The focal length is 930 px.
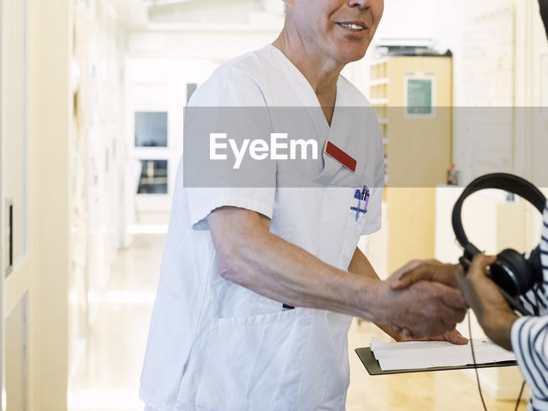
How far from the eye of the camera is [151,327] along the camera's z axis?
1.90 meters

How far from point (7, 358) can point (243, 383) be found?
1.83 m

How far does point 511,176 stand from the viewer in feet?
4.55

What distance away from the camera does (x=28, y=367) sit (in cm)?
385

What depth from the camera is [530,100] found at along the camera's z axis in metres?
4.57

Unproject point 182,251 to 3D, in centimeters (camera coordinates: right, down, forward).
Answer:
(-17, 9, 179)

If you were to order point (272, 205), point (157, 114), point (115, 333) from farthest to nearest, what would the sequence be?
point (157, 114), point (115, 333), point (272, 205)

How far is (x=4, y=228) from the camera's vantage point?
3.30 metres

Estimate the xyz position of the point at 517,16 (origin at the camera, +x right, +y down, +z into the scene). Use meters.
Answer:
(1.39, -1.08, 5.16)

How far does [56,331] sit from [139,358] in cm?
190

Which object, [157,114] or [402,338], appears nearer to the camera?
[402,338]

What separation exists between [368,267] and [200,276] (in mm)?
456

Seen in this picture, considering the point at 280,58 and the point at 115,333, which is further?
the point at 115,333

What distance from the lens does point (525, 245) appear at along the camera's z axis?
4.84m

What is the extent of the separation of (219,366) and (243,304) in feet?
0.41

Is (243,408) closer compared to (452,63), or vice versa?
(243,408)

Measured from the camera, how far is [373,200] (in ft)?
6.63

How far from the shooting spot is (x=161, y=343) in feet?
5.97

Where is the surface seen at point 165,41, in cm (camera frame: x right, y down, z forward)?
(-168, -254, 1442)

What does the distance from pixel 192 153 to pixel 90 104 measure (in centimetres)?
480

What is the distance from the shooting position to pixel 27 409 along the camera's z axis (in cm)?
390

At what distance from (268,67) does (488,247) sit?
360cm

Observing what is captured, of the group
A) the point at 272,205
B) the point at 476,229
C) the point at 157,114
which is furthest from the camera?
the point at 157,114
